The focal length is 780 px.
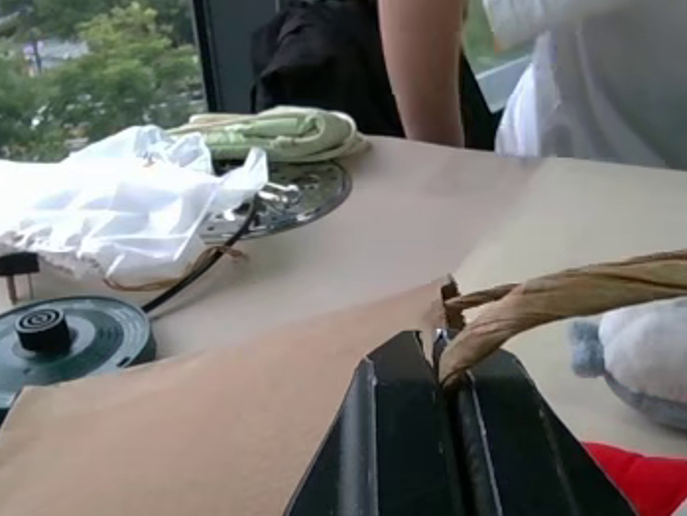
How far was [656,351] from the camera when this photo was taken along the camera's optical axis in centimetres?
34.7

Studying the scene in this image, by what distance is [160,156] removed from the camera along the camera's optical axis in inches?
26.06

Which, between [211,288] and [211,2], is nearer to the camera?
[211,288]

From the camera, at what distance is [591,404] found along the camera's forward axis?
387 mm

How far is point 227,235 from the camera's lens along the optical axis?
0.564 m

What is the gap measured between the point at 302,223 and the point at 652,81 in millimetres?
385

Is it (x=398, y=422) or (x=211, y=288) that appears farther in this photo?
(x=211, y=288)

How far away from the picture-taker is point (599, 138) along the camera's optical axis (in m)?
0.826

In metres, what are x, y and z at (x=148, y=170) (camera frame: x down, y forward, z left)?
(-0.066, 0.618, 0.152)

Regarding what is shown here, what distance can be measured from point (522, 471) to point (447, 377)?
0.014 metres

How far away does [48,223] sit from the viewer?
22.14 inches

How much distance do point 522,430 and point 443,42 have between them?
760mm

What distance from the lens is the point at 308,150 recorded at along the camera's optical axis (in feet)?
2.429

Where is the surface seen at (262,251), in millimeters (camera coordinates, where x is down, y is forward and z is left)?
(-3, 578, 60)

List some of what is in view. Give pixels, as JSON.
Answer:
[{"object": "cord handle", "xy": [684, 274]}]

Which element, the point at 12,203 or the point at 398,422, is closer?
the point at 398,422

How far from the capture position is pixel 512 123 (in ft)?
2.903

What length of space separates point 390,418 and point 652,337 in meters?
0.313
